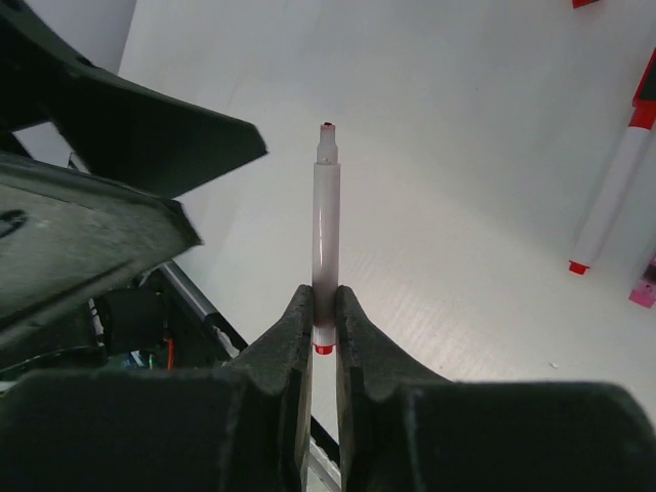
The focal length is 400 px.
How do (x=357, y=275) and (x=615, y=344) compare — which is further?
(x=357, y=275)

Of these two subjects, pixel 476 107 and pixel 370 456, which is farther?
pixel 476 107

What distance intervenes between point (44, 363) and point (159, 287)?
132mm

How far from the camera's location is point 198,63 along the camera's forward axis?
1.265 feet

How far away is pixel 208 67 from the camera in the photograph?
0.38 m

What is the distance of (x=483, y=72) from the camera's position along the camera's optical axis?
225 millimetres

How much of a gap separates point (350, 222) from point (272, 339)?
0.19 meters

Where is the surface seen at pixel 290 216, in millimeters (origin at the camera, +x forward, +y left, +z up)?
(314, 32, 23)

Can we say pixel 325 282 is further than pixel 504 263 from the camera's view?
No

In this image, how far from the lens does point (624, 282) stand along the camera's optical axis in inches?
7.37

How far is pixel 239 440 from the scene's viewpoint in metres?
0.04

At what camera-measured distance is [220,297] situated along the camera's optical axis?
0.37 m

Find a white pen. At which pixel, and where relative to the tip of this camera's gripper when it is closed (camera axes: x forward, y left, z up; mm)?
(326,227), offset (-16, 0, 23)

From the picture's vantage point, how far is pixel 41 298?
9.5cm

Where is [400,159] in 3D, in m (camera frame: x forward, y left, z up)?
(0.257, -0.044, 0.056)

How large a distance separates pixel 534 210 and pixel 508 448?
20.5cm

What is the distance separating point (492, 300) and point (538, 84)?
11.8cm

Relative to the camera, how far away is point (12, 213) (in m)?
0.09
